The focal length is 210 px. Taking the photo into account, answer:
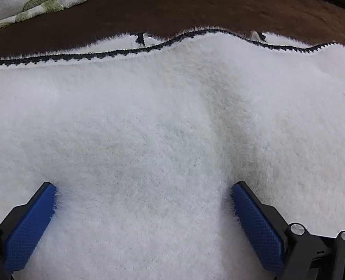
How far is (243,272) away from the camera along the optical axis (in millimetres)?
91

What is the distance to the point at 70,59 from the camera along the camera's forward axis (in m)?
0.158

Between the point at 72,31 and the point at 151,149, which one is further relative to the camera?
the point at 72,31

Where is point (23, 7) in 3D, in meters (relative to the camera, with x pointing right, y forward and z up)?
(-0.282, 0.274, 0.261)

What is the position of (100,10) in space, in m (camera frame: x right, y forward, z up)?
(-0.113, 0.285, 0.214)

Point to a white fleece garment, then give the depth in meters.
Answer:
(140, 123), 0.128 meters

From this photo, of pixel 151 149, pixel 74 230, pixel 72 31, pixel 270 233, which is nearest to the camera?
pixel 270 233

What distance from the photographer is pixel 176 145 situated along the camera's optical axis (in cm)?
12.3

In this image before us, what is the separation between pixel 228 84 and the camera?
141mm

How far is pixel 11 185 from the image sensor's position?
0.103 meters

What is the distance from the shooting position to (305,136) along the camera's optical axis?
0.130 metres

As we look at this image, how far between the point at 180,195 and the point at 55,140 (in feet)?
0.278

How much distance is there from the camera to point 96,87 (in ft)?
0.467

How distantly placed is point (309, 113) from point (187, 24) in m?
0.199

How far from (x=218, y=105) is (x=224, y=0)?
0.318 meters

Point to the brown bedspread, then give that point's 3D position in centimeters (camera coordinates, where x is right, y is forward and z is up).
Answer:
(175,3), at (1.2, 30.3, 23.0)

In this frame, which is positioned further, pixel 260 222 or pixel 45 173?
pixel 45 173

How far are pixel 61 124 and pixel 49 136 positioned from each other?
1.2 cm

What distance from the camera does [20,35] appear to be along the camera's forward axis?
9.68 inches
